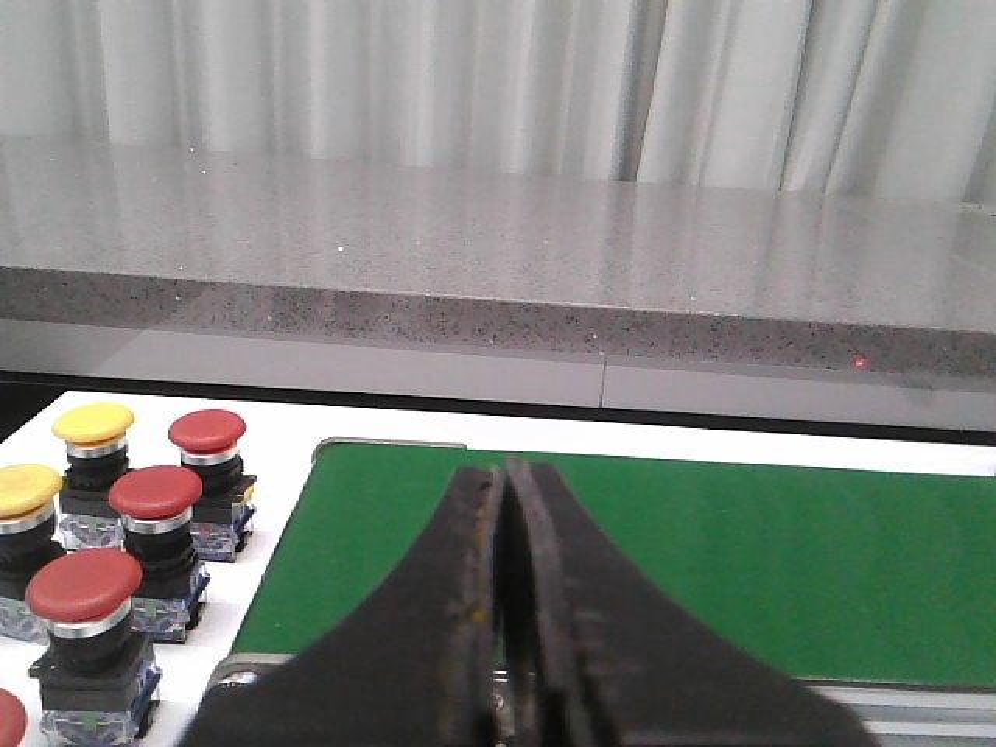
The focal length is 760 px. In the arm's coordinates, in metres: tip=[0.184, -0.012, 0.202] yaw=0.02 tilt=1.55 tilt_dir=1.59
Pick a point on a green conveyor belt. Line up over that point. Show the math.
Green conveyor belt: pixel (842, 575)
Where the gripper would land: below the picture
Error right in the picture ≈ 0.159 m
Error up in the picture ≈ 0.171 m
Picture right, in the arm's axes = (cos(yaw), sin(yaw)) = (cos(0.02), sin(0.02)) = (1.000, 0.020)
Picture up, in the arm's axes = (-sin(yaw), cos(yaw)) = (-0.020, 1.000)
Move = error right × picture right + error up × picture up = 0.159 × (1.000, 0.020) + 0.171 × (-0.020, 1.000) = (0.156, 0.174) m
New position = tip + move = (0.184, -0.012) + (0.156, 0.174) = (0.340, 0.162) m
Distance to move = √(0.156² + 0.174²) = 0.234 m
Lined up before moving (within 0.02 m)? 0.234 ≥ 0.02, so no
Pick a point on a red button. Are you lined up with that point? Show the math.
Red button: pixel (81, 587)
Where the gripper would land: below the picture
Error right in the picture ≈ -0.141 m
Error up in the picture ≈ 0.139 m
Picture right, in the arm's axes = (cos(yaw), sin(yaw)) = (cos(0.02), sin(0.02)) = (1.000, 0.020)
Picture up, in the arm's axes = (-sin(yaw), cos(yaw)) = (-0.020, 1.000)
Move = error right × picture right + error up × picture up = -0.141 × (1.000, 0.020) + 0.139 × (-0.020, 1.000) = (-0.144, 0.136) m
New position = tip + move = (0.184, -0.012) + (-0.144, 0.136) = (0.040, 0.124) m
Distance to move = √((-0.144)² + 0.136²) = 0.198 m
Lined up (within 0.02 m)? 0.198 ≥ 0.02, so no
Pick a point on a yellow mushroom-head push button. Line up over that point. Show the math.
Yellow mushroom-head push button: pixel (28, 486)
Where the gripper would land: below the picture
Error right in the picture ≈ -0.194 m
Error up in the picture ≈ 0.201 m
Picture right, in the arm's axes = (cos(yaw), sin(yaw)) = (cos(0.02), sin(0.02)) = (1.000, 0.020)
Picture up, in the arm's axes = (-sin(yaw), cos(yaw)) = (-0.020, 1.000)
Move = error right × picture right + error up × picture up = -0.194 × (1.000, 0.020) + 0.201 × (-0.020, 1.000) = (-0.198, 0.197) m
New position = tip + move = (0.184, -0.012) + (-0.198, 0.197) = (-0.014, 0.185) m
Distance to move = √((-0.198)² + 0.197²) = 0.279 m
Lined up before moving (within 0.02 m)? 0.279 ≥ 0.02, so no
